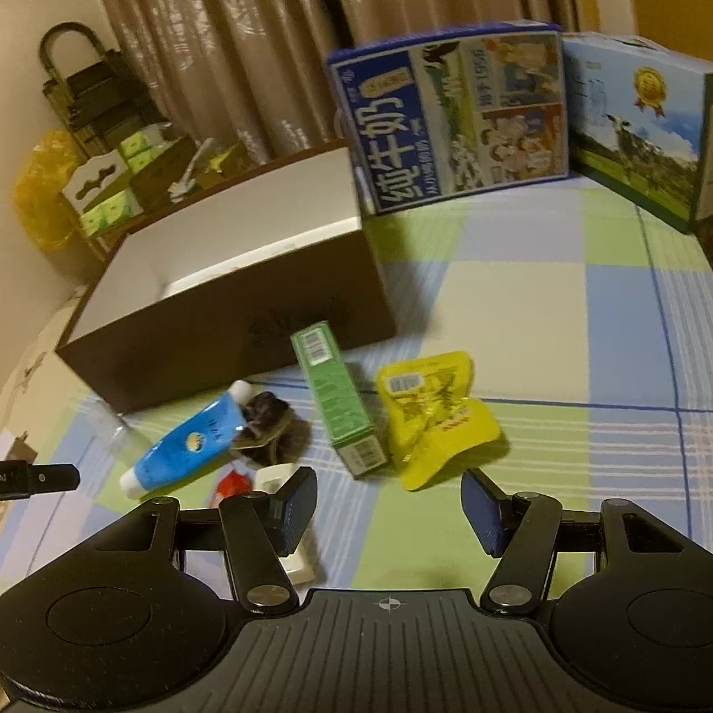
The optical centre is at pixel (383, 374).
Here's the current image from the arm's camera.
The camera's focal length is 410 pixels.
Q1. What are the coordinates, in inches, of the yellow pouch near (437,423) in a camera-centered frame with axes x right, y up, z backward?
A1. [1.4, -1.3, -11.5]

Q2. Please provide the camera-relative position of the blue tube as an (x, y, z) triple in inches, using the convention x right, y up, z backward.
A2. [-6.2, -2.0, -13.1]

